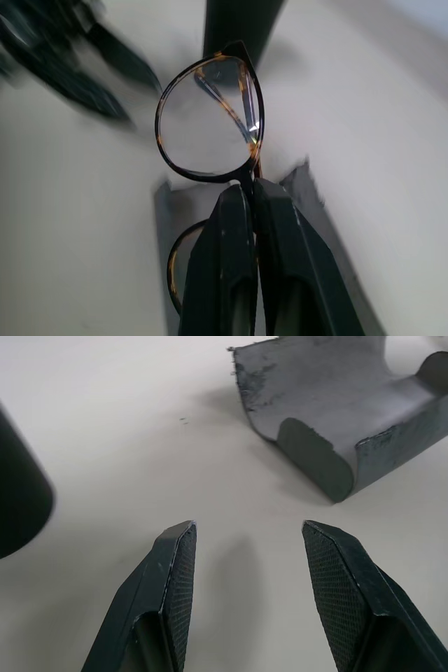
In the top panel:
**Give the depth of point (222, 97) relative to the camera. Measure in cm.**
Somewhere near 12 cm.

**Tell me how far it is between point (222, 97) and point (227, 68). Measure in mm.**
Looks like 14 mm.

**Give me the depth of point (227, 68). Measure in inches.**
It's 5 in away.

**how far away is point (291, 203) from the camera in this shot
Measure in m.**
It's 0.07 m away.

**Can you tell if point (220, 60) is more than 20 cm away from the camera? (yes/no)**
no

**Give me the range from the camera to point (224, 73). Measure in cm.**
Maybe 13 cm.

